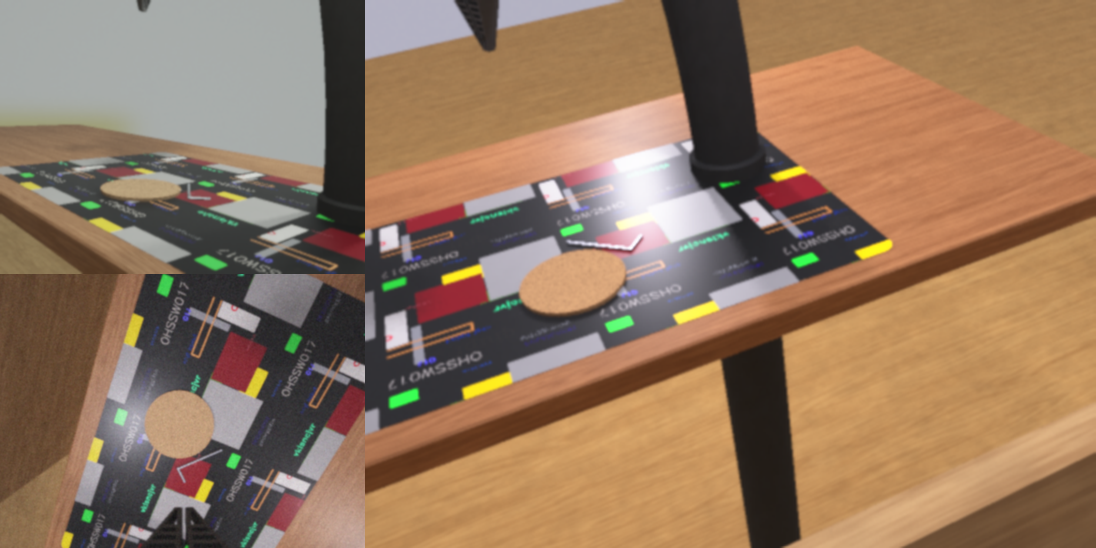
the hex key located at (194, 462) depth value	340 mm.
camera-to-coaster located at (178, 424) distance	329 mm.
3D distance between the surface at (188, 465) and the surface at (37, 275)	621 mm.
